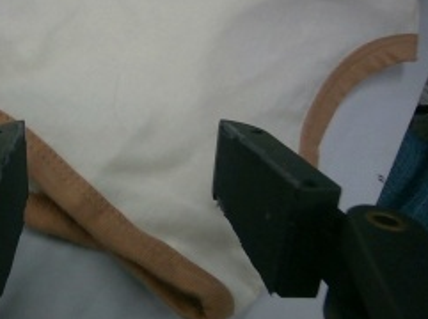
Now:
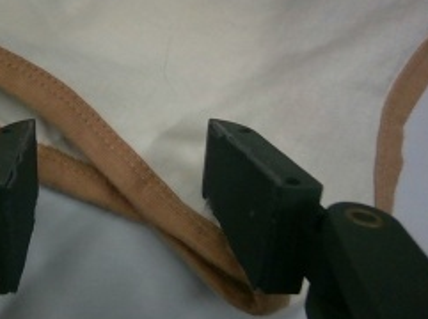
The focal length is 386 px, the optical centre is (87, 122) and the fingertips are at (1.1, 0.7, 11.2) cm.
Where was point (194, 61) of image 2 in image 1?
[140, 97]
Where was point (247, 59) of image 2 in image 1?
[187, 94]
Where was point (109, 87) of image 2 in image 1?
[64, 125]
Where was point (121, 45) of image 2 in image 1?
[73, 85]
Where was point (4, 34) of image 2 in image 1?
out of view
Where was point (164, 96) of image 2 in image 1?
[114, 132]
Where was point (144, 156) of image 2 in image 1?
[98, 188]
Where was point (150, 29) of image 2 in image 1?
[99, 69]
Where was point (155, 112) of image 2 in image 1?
[107, 147]
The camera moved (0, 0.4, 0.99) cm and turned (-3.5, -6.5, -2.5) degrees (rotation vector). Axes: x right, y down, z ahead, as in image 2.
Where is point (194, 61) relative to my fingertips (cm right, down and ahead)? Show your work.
Match in image 1: (140, 97)
Lens distortion: small
Corrected for the turn = (140, 97) rotated by (3.5, 6.5, 2.5) degrees = (188, 76)
Disparity in y = 76 - 61 = 15 px
Pixels from centre = 76 - 122 = -46 px
Depth = (focal length * move down - pixels from centre * move ahead) / disparity = (386 * 0.4 - (-46) * 0.99) / 15 = (154.4 - (-45.54)) / 15 = 199.94 / 15 = 13.3 cm
Right of the camera = (x - centre x) * depth / focal length = (194 - 87) * 13.3 / 386 = 3.7 cm
Down from the camera = (y - centre y) * depth / focal length = (61 - 122) * 13.3 / 386 = -2.1 cm
From the fingertips = (right, down, depth) - fingertips = (3.7, -2.1, 13.3) - (1.1, 0.7, 11.2) = (2.6, -2.8, 2.1) cm
If I closed now, would that point be between the fingertips? no
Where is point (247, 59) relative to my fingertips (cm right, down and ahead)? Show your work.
Match in image 1: (187, 94)
Lens distortion: small
Corrected for the turn = (187, 94) rotated by (3.5, 6.5, 2.5) degrees = (238, 74)
Disparity in y = 74 - 59 = 15 px
Pixels from centre = 74 - 122 = -48 px
Depth = (focal length * move down - pixels from centre * move ahead) / disparity = (386 * 0.4 - (-48) * 0.99) / 15 = (154.4 - (-47.52)) / 15 = 201.92 / 15 = 13.5 cm
Right of the camera = (x - centre x) * depth / focal length = (247 - 87) * 13.5 / 386 = 5.6 cm
Down from the camera = (y - centre y) * depth / focal length = (59 - 122) * 13.5 / 386 = -2.2 cm
From the fingertips = (right, down, depth) - fingertips = (5.6, -2.2, 13.5) - (1.1, 0.7, 11.2) = (4.5, -2.9, 2.3) cm
If I closed now, would that point be between the fingertips? no
